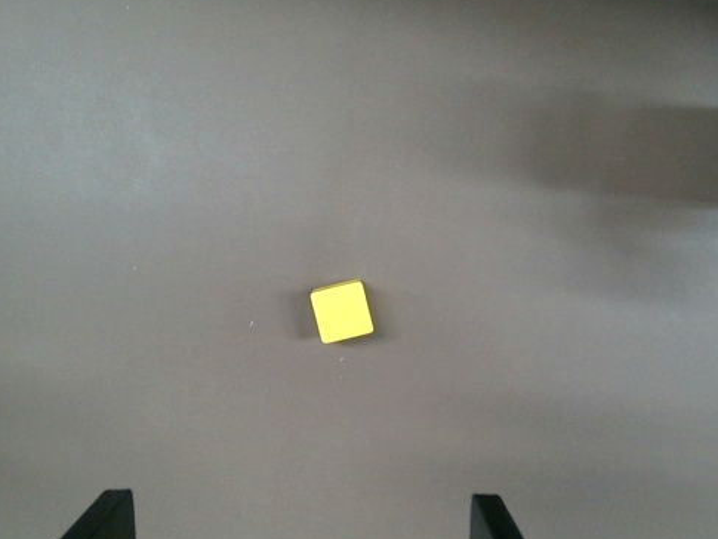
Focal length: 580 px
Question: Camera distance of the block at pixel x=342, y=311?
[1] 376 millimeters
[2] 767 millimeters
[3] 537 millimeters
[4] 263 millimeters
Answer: 3

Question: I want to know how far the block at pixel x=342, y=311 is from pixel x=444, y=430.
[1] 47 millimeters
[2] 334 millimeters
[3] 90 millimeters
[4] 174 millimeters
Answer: 4

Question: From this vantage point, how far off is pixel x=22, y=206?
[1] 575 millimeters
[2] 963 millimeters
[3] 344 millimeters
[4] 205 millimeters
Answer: 1

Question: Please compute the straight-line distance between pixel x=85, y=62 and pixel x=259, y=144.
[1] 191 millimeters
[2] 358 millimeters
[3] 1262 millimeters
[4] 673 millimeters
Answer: 1

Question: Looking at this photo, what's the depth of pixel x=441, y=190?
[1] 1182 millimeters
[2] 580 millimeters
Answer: 2

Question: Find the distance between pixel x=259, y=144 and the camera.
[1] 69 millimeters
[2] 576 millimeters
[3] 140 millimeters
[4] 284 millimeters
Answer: 2

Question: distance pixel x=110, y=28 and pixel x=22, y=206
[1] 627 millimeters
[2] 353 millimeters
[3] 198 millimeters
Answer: 3

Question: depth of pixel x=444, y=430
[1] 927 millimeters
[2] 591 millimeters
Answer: 2

